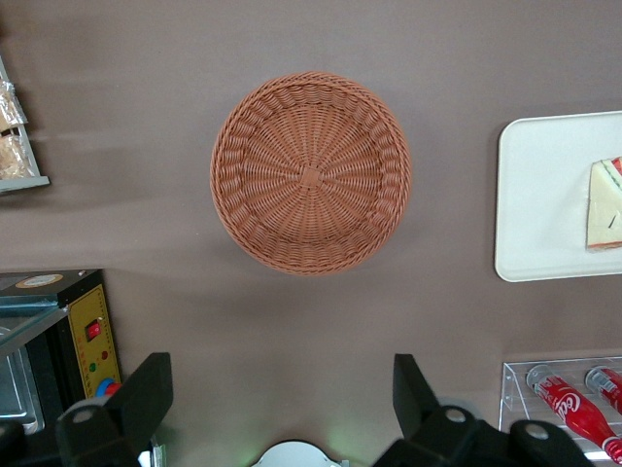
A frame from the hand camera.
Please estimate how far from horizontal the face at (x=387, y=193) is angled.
Approximately 55°

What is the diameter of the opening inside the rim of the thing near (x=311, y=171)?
Approximately 27 centimetres

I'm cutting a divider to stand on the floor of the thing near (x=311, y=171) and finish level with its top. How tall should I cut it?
Approximately 5 centimetres

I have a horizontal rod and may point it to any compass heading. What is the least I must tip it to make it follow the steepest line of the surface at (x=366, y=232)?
Approximately 49°

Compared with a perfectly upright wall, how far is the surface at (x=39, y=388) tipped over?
Approximately 87°

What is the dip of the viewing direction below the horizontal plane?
Approximately 77°

